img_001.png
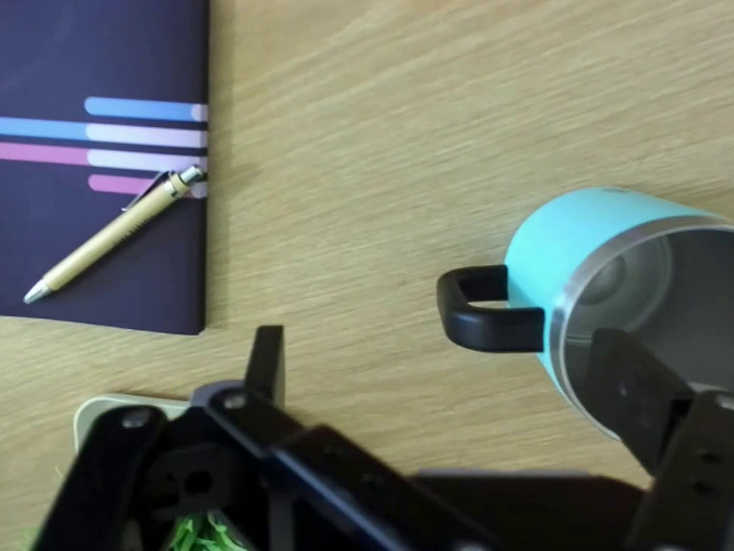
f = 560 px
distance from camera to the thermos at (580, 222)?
24.1 cm
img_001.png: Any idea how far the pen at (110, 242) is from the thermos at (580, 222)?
24.4 cm
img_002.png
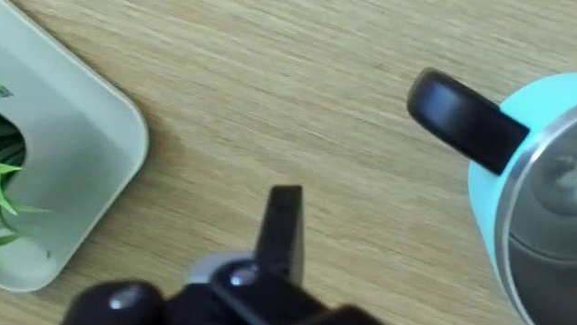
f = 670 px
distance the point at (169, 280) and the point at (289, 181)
7.9 cm
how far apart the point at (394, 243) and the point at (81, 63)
16.9 cm
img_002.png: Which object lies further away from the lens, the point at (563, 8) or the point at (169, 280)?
the point at (169, 280)
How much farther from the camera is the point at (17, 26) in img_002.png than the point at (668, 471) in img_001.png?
23.9 cm
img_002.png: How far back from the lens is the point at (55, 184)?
32.7 cm
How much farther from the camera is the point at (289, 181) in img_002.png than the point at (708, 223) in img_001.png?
12.2 cm
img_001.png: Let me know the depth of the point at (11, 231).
31.4 cm
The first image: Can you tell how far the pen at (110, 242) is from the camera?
30.9 cm
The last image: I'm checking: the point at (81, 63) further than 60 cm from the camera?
no
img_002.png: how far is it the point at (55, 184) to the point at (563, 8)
24.4 cm
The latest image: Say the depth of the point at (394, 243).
31.9 cm
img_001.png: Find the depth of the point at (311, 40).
29.1 cm
